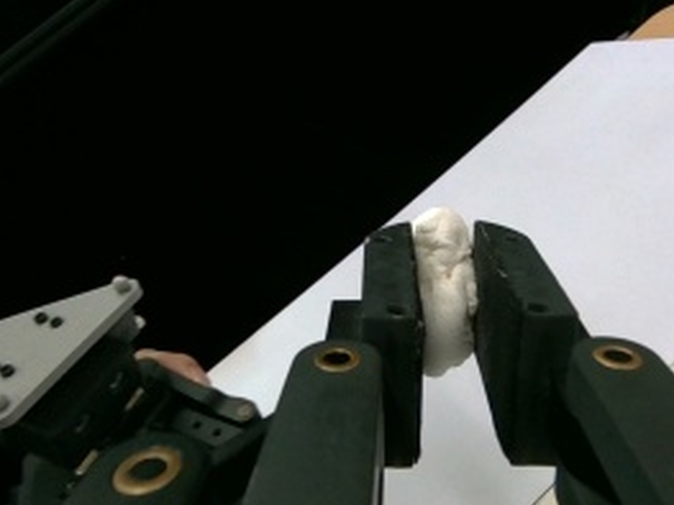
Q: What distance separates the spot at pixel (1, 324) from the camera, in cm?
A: about 20.2 cm
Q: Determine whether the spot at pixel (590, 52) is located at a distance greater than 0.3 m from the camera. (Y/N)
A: Y
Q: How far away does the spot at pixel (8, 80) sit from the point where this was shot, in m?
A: about 1.010 m
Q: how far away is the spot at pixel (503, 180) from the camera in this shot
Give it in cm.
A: about 44.5 cm
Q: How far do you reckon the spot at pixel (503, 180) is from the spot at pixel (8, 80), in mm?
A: about 930 mm
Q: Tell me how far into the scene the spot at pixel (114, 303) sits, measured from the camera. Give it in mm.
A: about 198 mm
